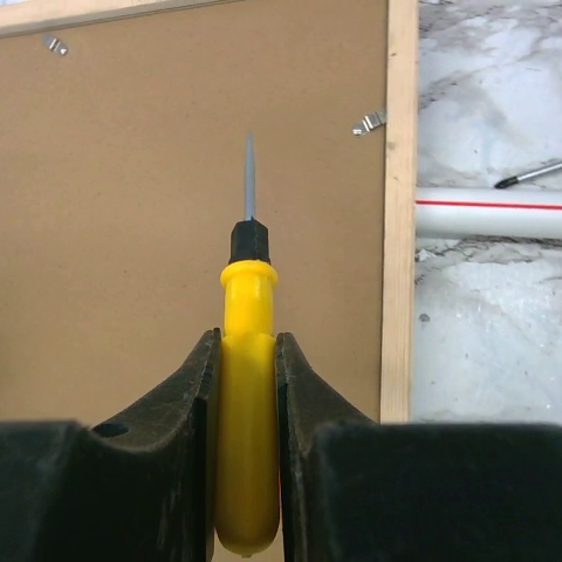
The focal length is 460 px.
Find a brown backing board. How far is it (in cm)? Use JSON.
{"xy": [94, 216], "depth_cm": 29.3}
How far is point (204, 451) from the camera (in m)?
0.081
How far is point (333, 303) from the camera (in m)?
0.251
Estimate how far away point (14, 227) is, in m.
0.308
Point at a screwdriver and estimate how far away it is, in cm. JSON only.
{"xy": [247, 494], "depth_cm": 10.5}
